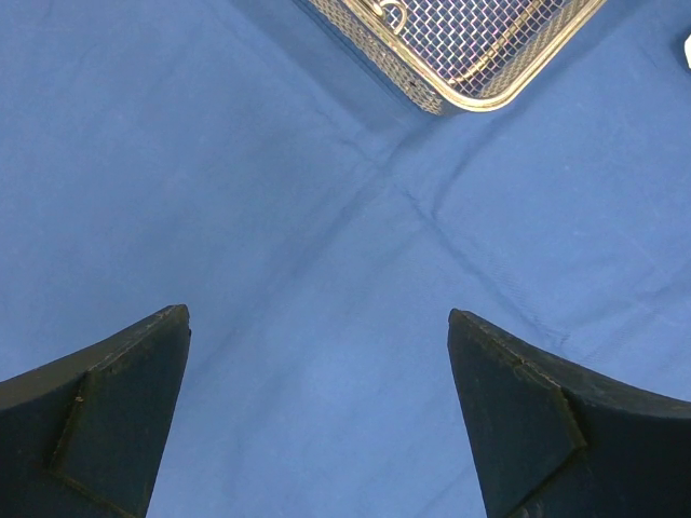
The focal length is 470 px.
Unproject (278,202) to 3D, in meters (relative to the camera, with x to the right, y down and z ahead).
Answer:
(-0.044, -0.036, 0.300)

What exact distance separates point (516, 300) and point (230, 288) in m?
0.191

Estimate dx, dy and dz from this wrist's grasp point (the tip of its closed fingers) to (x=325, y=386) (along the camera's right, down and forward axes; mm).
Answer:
(-5, 68, 168)

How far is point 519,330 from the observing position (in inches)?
12.60

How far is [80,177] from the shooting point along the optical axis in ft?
0.952

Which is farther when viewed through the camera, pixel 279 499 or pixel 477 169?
pixel 279 499

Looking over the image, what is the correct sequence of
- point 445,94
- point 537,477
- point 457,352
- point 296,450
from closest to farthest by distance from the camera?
1. point 537,477
2. point 457,352
3. point 445,94
4. point 296,450

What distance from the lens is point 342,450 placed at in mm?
324

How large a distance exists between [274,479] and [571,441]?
0.950 ft

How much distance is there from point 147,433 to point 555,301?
28.1 cm

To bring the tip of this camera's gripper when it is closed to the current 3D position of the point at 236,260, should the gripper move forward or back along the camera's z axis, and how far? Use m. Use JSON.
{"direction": "forward", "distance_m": 0.154}

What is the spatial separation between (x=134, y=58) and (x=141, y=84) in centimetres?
1.6

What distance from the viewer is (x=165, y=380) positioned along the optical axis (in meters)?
0.126

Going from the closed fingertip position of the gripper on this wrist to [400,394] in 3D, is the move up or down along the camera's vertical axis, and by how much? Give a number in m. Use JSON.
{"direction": "down", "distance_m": 0.074}

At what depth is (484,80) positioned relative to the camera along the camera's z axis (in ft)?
0.975

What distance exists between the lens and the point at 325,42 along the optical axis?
29.0 cm

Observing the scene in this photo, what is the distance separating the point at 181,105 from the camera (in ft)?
0.947

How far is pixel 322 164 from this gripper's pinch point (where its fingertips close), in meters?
0.169

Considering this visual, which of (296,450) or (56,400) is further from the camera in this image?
(296,450)

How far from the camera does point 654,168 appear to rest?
0.312 m

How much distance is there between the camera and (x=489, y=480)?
115 mm

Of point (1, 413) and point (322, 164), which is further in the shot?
point (322, 164)

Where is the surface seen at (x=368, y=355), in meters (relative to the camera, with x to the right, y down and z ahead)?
(0.015, 0.065, 0.316)

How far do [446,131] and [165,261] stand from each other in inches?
7.87

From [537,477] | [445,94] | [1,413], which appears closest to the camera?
[1,413]

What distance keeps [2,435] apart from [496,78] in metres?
0.298

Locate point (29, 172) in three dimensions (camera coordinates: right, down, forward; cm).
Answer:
(-20.3, -5.6, 28.8)
